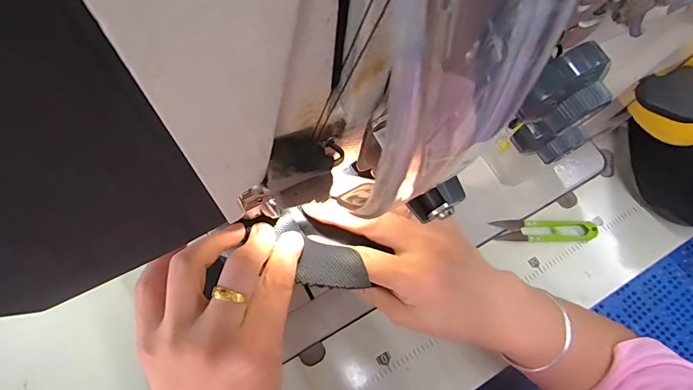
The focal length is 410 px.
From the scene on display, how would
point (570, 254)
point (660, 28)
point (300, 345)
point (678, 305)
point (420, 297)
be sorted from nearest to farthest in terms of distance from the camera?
point (420, 297), point (660, 28), point (300, 345), point (570, 254), point (678, 305)

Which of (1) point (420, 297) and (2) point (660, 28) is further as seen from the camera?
(2) point (660, 28)

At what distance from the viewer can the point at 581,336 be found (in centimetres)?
31.3

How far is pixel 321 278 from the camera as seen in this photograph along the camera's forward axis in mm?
235

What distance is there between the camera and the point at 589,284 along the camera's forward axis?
0.444 meters

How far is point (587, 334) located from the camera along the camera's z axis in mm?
317

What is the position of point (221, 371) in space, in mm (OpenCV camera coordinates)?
(-59, 83, 192)

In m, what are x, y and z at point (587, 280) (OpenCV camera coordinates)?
(0.263, 0.093, 0.446)

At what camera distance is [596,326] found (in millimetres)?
330

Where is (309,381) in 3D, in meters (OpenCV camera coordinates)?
(-0.036, 0.180, 0.395)

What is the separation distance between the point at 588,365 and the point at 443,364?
0.417 ft

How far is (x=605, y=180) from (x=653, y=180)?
0.053m

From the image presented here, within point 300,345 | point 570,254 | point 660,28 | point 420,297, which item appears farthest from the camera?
point 570,254

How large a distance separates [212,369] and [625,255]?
0.454m

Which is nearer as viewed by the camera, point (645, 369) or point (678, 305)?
point (645, 369)

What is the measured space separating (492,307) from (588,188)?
0.328 m

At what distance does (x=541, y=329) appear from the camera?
0.277 m

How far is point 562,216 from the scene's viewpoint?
0.479 m

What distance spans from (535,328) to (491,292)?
2.05 inches

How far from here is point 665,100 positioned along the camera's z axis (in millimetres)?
295

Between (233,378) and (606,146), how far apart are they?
52.5cm

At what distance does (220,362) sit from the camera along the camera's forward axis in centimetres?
19.2

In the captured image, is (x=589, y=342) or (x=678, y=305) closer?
(x=589, y=342)
